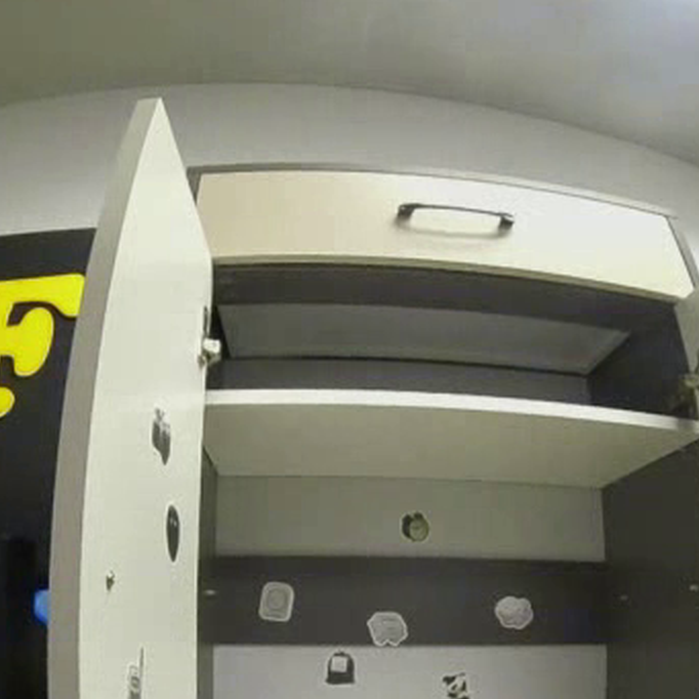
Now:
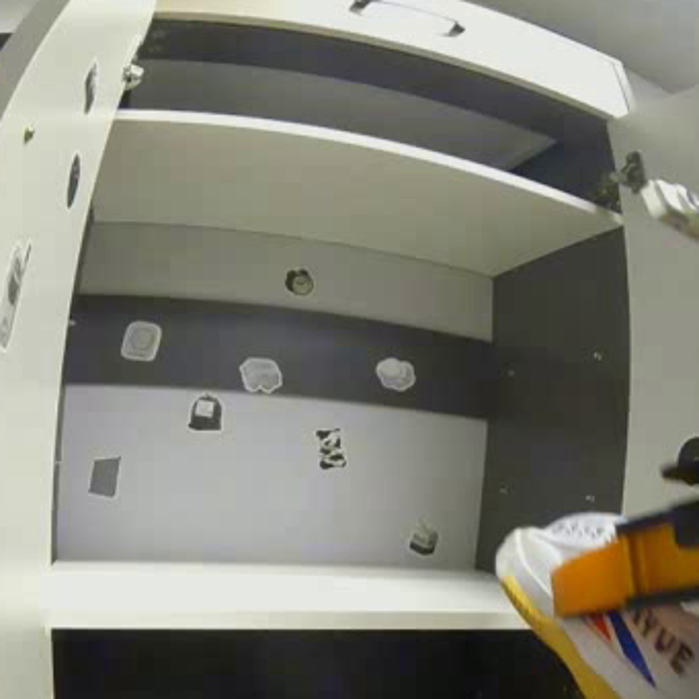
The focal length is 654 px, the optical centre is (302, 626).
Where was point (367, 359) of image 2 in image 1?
[486, 600]
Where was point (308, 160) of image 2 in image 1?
[396, 425]
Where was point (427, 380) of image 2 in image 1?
[544, 614]
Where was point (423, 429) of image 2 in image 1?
[543, 663]
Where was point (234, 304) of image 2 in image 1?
[357, 557]
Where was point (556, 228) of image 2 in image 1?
[644, 443]
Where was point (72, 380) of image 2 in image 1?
[215, 641]
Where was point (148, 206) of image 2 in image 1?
[261, 460]
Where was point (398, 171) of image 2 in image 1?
[480, 424]
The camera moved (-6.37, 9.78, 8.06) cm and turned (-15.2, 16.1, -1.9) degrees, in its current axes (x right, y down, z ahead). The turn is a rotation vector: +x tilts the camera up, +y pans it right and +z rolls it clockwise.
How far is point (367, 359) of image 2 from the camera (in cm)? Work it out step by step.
In image 1: (486, 600)
Lens distortion: too large to triangulate
Depth by eye ≈ 68.1 cm
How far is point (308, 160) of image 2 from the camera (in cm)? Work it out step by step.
In image 1: (396, 425)
Lens distortion: too large to triangulate
Depth by eye ≈ 43.4 cm
